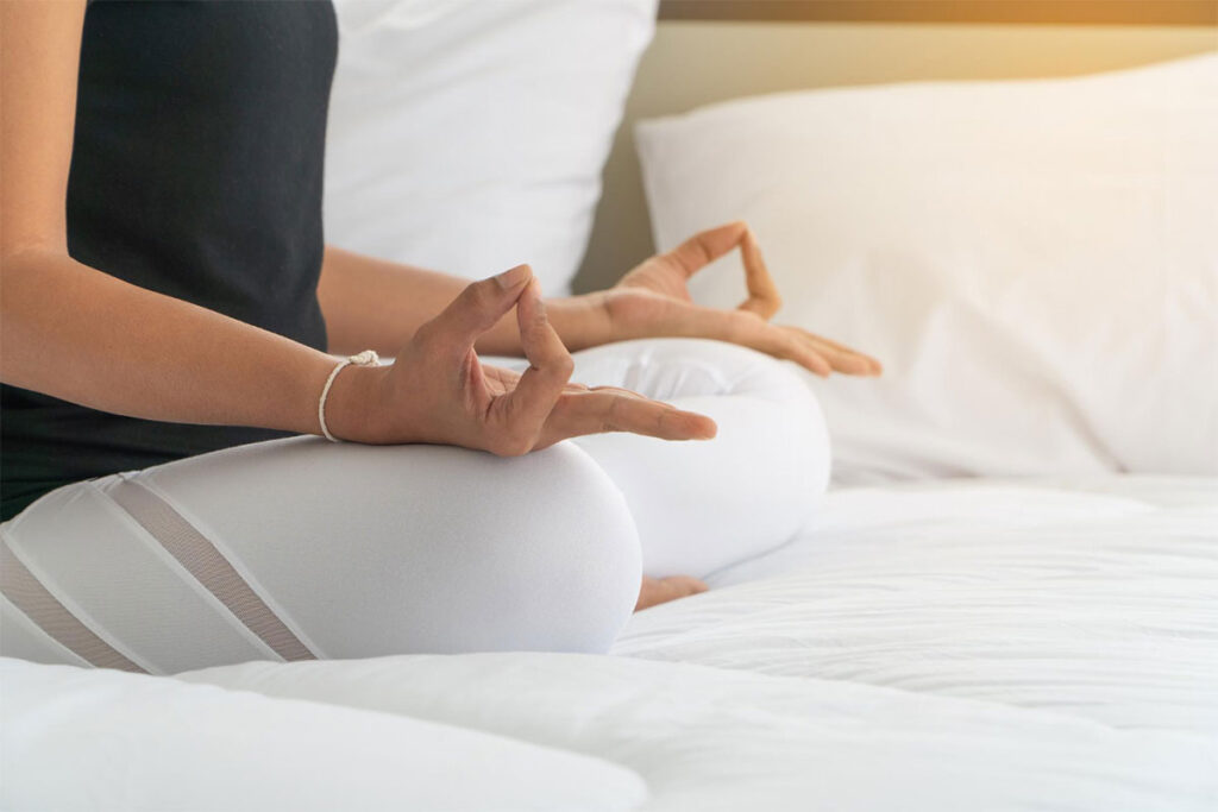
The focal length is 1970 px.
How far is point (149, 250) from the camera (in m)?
1.043
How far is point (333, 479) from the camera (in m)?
0.867
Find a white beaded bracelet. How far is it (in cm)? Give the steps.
Location: (328, 383)
Opposite edges: (321, 433), (365, 350)
Size in the image = √((365 - 321)² + (433 - 350)²) = 94 px
True size ≈ 4.4 cm
Depth = focal length · true size / size in the image = 1970 · 4.4 / 94 = 92.2 cm
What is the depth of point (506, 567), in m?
0.847
